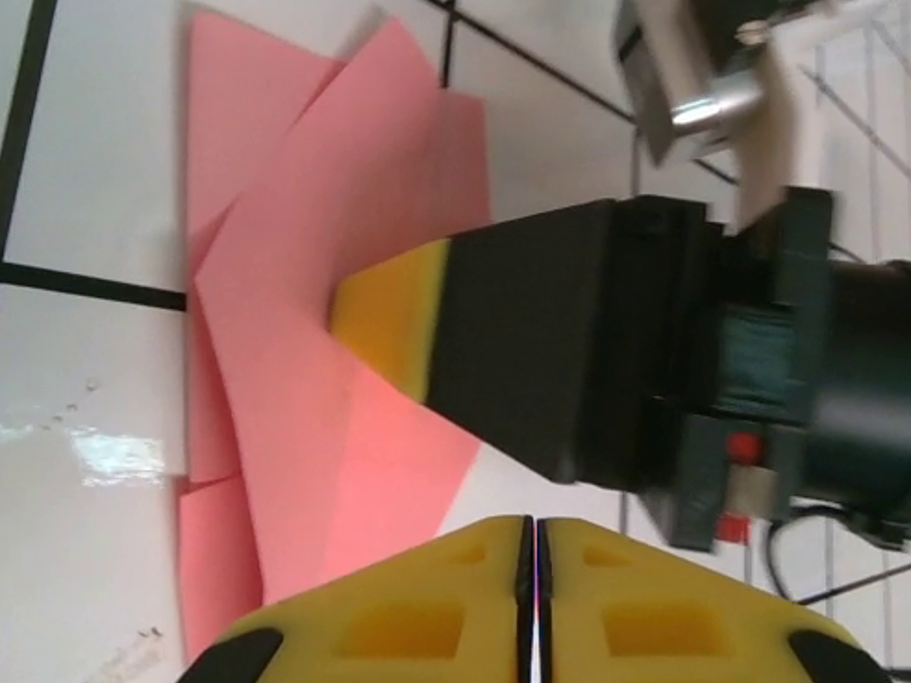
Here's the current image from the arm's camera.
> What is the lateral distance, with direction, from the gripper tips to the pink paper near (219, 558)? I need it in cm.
Looks like 6.7cm left.
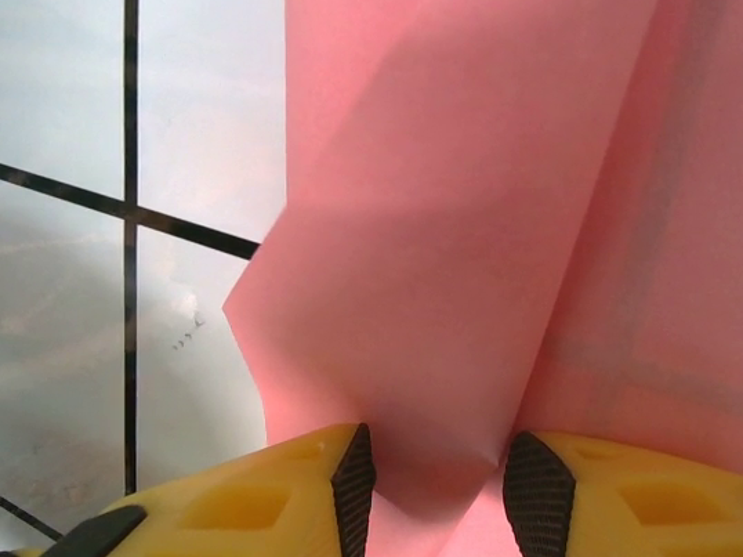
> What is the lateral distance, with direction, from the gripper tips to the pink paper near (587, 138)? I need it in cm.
Looks like 1.6cm right.
